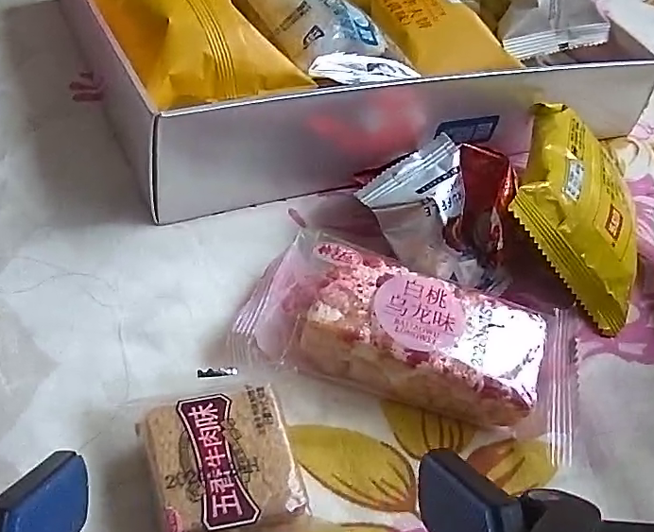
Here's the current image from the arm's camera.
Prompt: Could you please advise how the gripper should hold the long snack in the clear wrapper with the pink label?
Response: Gently, across its narrow sides, without crushing it.

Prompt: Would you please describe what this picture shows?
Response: Several individually wrapped snacks lie on a floral-patterned surface in front of an open box holding more packets, with dark gripper tips at the bottom edge.

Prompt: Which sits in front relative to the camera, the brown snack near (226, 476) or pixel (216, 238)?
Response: brown snack near (226, 476)

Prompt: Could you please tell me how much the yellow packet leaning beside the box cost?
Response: I'm sorry, but I can't tell its price from the photo.

